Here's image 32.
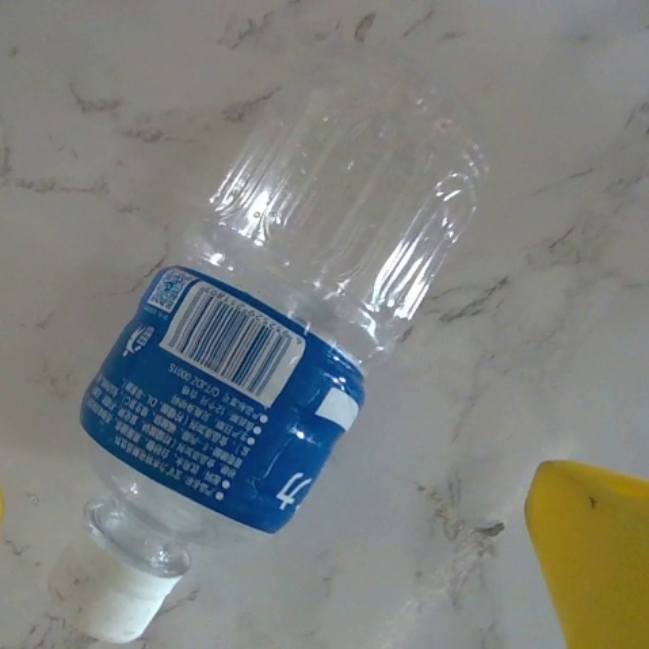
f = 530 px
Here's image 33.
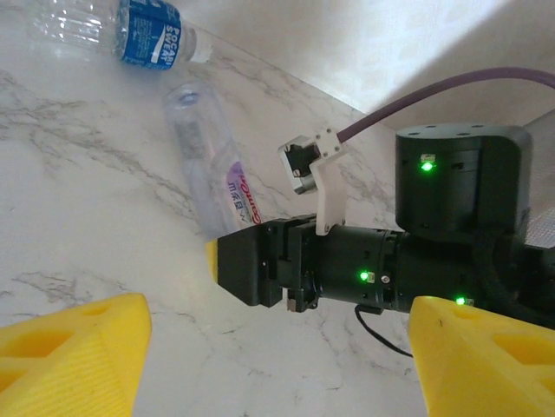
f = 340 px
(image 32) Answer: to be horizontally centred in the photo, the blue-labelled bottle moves right.
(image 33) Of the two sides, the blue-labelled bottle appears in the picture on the left.
